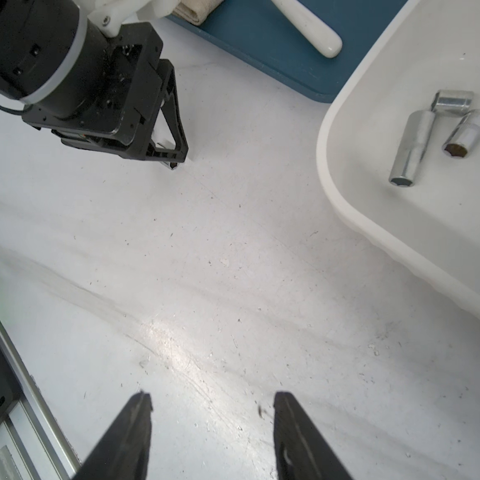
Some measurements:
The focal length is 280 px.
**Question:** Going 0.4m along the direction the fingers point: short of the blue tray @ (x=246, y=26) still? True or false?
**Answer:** False

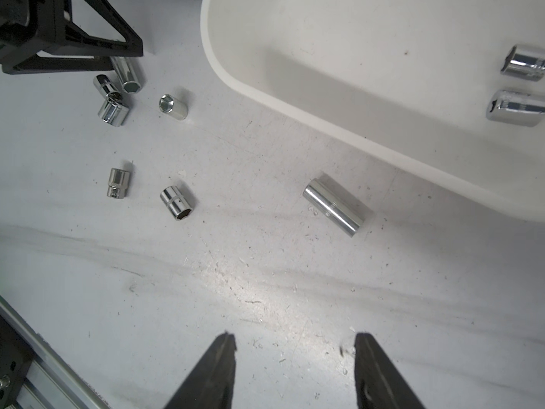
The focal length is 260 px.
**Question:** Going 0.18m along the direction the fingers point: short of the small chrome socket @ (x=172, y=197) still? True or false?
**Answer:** False

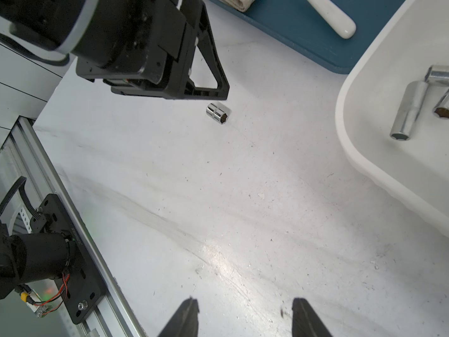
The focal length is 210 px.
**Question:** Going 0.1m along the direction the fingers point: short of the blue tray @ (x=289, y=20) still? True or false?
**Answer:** True

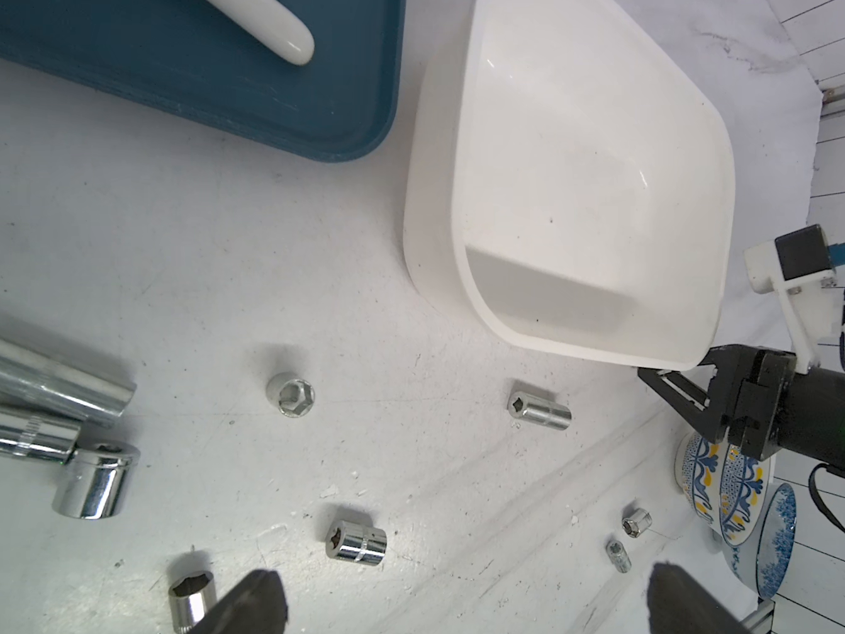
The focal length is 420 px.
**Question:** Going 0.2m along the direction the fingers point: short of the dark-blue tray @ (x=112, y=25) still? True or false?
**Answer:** False

